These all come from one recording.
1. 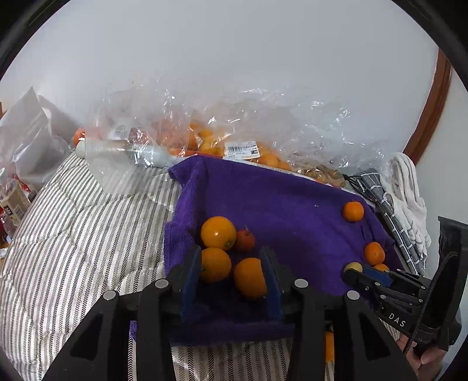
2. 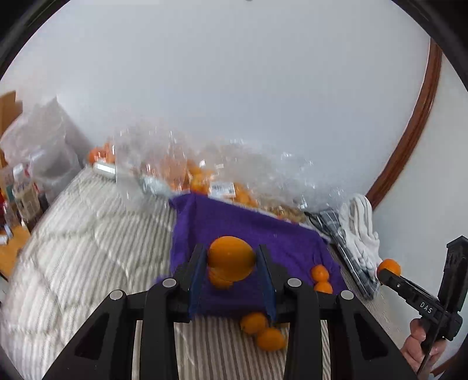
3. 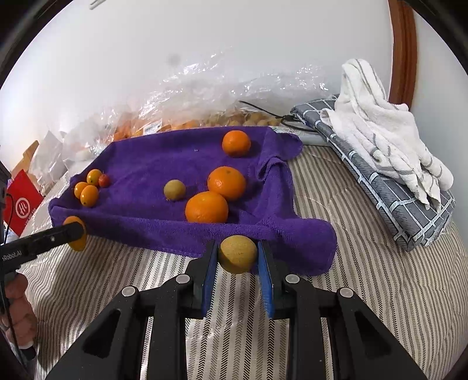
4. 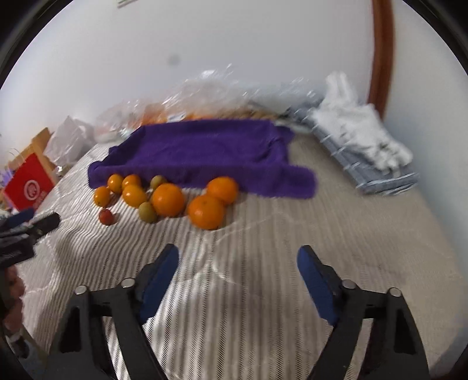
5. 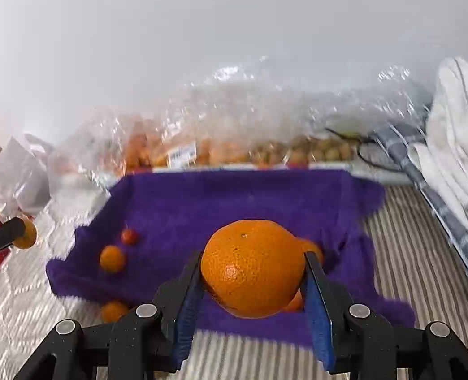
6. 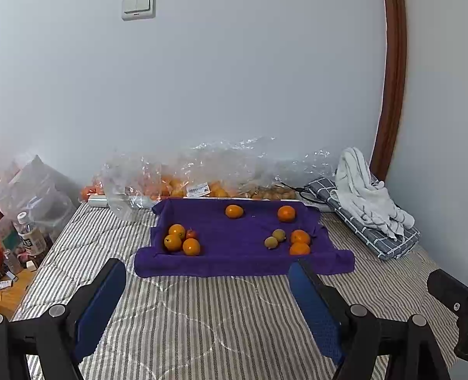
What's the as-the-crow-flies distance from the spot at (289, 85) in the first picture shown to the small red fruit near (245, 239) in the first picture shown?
~32.3 centimeters
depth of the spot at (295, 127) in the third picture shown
~28.4 centimeters
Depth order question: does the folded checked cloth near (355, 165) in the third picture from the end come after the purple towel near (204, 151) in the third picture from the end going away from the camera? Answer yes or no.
no
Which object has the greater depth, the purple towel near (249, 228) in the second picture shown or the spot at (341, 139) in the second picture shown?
the spot at (341, 139) in the second picture shown
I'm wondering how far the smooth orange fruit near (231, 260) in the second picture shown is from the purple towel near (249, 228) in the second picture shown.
~25.6 centimeters
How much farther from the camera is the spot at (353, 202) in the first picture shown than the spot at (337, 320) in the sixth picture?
19.7 centimeters
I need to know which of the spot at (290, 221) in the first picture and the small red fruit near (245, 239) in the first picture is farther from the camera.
the spot at (290, 221) in the first picture
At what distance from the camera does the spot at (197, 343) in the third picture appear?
~9.8 centimeters
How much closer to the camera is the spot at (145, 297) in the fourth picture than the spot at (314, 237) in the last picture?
41.7 centimeters
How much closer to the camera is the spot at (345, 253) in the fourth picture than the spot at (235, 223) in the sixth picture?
35.5 centimeters
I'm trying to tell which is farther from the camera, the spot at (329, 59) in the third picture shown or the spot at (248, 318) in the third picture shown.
the spot at (329, 59) in the third picture shown
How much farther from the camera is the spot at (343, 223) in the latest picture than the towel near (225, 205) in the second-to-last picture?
21.7 centimeters
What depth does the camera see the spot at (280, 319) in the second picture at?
~6.4 centimeters
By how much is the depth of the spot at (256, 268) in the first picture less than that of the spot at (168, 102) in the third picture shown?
21.6 centimeters
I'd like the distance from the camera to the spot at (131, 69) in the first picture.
~24.1 centimeters
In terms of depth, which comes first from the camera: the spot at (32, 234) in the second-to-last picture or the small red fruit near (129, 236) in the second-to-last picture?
the spot at (32, 234) in the second-to-last picture
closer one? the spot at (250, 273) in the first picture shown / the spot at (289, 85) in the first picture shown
the spot at (250, 273) in the first picture shown
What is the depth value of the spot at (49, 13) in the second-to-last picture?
~40.4 centimeters
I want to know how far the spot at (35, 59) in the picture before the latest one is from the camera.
~48.2 centimeters
